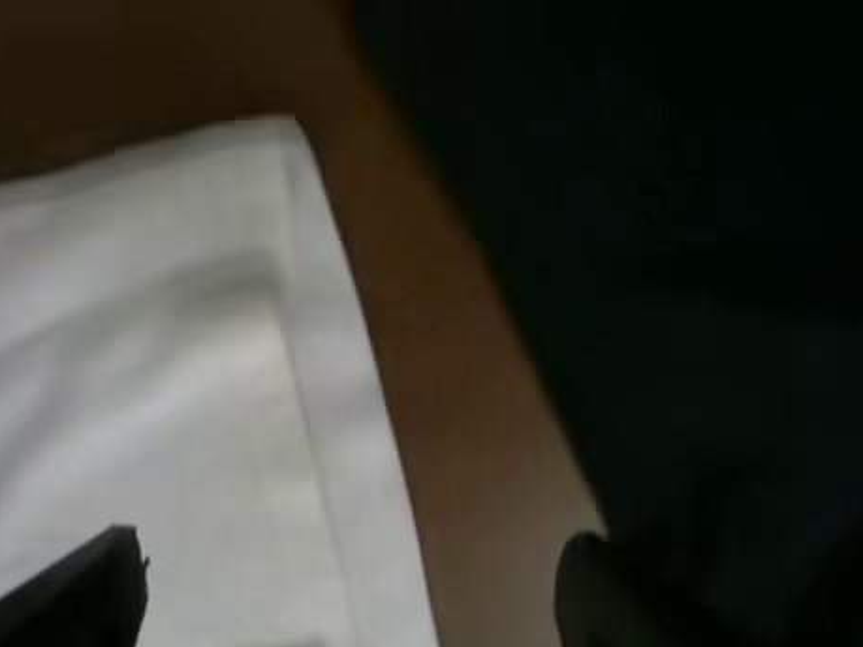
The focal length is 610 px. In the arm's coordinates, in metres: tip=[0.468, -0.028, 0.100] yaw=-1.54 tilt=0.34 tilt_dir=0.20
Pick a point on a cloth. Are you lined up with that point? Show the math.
Cloth: at (64, 354)
Spot straight below the gripper: (370, 410)
Error right in the image ≈ -0.105 m
Error up in the image ≈ 0.018 m
Image right, in the arm's axes = (cos(yaw), sin(yaw)) = (cos(-1.54), sin(-1.54)) = (0.031, -1.000)
Image up, in the arm's axes = (-sin(yaw), cos(yaw)) = (1.000, 0.031)
Move = error right × image right + error up × image up = -0.105 × (0.031, -1.000) + 0.018 × (1.000, 0.031) = (0.015, 0.106) m
Goal = tip + move = (0.468, -0.028) + (0.015, 0.106) = (0.483, 0.078) m
Distance to move = √(0.015² + 0.106²) = 0.107 m
Lined up (within 0.02 m)? 0.107 ≥ 0.02, so no
